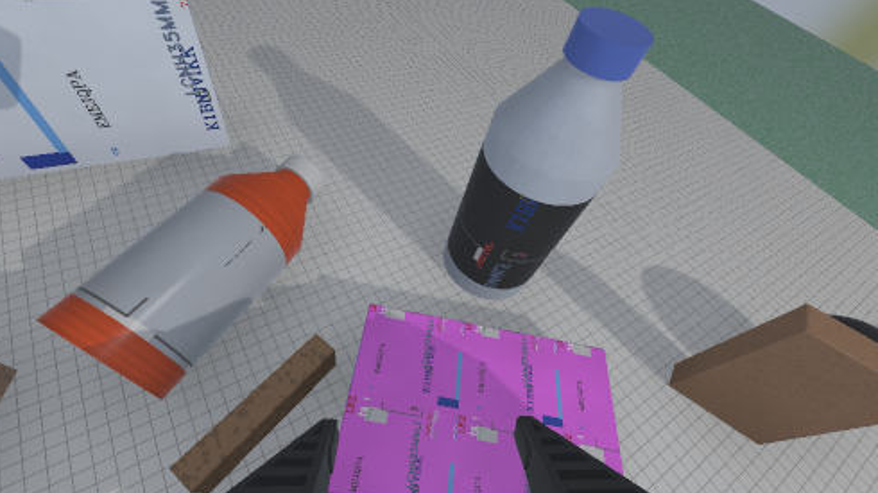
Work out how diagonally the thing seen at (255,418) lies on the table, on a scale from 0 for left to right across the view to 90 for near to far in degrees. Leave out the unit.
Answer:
53
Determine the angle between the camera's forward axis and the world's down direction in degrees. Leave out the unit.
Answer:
38
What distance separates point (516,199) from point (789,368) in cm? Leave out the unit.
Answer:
16.1
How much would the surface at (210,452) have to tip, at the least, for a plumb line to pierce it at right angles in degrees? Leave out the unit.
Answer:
1
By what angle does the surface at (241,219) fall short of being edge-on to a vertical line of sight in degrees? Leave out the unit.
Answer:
66
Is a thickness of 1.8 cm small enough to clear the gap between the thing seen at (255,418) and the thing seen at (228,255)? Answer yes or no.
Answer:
Yes.
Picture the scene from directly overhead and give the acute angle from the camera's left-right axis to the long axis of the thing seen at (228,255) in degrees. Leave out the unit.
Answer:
65
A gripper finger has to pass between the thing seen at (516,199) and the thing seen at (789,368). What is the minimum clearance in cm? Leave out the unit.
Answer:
11.1
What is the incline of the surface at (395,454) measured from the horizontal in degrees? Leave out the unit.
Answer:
0
